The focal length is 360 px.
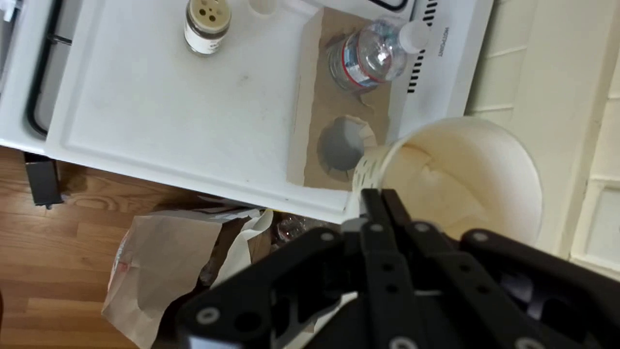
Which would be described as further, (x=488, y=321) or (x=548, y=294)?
(x=548, y=294)

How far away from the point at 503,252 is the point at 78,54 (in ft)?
1.536

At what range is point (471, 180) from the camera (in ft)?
0.685

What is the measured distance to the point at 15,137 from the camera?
1.386 feet

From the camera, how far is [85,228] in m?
1.221

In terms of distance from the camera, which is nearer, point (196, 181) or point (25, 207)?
point (196, 181)

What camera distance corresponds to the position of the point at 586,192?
37.1cm

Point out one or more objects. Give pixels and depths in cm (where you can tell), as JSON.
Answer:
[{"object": "tan cardboard box", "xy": [301, 126], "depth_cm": 45.0}, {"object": "clear bottle", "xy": [368, 56]}]

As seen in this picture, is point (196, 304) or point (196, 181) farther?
point (196, 181)

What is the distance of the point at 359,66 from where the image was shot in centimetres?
38.0

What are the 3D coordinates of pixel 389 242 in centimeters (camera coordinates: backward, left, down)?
(-11.7, -2.5, 2.2)

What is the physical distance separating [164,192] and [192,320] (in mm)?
1305

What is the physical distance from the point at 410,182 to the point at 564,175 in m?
0.262

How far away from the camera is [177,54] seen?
1.441ft

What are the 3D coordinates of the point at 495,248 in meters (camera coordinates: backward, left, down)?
(-0.114, -0.059, 0.023)

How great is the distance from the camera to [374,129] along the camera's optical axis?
452 mm

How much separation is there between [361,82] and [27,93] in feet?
1.304

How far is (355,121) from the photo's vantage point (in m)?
0.446
